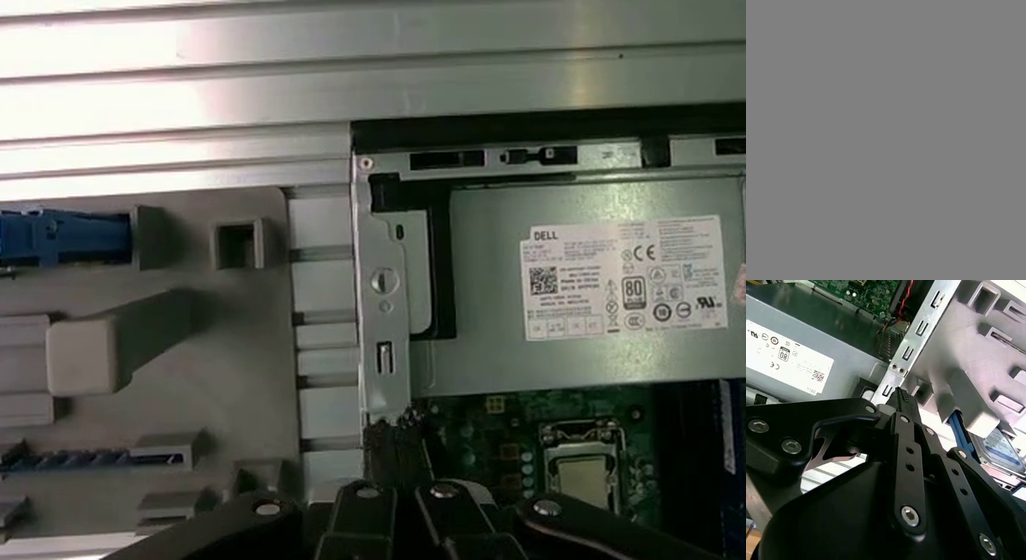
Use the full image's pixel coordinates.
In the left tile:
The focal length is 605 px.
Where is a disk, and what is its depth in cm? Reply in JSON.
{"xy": [48, 237], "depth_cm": 24.8}
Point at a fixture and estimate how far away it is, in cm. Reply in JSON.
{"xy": [237, 344], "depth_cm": 37.1}
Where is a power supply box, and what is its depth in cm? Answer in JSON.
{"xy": [588, 344], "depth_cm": 22.4}
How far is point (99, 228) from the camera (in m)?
0.300
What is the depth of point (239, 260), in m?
0.360
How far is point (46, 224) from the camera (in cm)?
24.6
